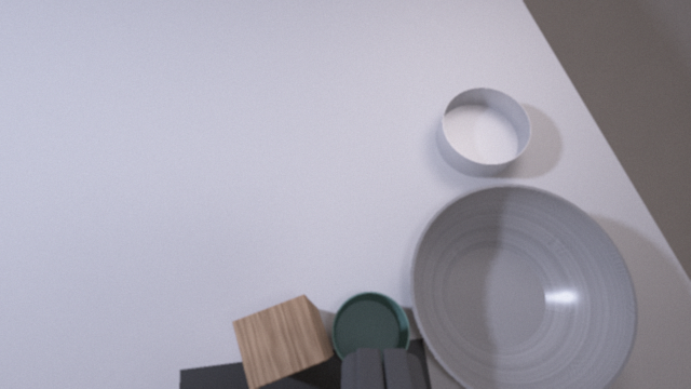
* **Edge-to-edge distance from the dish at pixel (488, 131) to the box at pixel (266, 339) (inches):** 10 inches
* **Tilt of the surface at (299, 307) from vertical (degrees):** 90 deg
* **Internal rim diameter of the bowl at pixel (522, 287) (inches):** 9 inches
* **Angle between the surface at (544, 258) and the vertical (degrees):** 50 deg
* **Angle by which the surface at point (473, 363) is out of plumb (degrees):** 44 deg
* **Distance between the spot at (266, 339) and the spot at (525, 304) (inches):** 13 inches
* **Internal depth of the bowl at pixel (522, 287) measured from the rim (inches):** 3 inches
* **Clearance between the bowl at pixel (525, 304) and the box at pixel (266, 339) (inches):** 4 inches
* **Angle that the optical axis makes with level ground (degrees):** 70 deg
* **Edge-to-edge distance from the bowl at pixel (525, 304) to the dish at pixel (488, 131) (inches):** 2 inches
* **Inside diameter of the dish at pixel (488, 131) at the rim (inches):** 5 inches
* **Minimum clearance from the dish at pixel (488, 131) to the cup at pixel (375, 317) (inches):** 8 inches
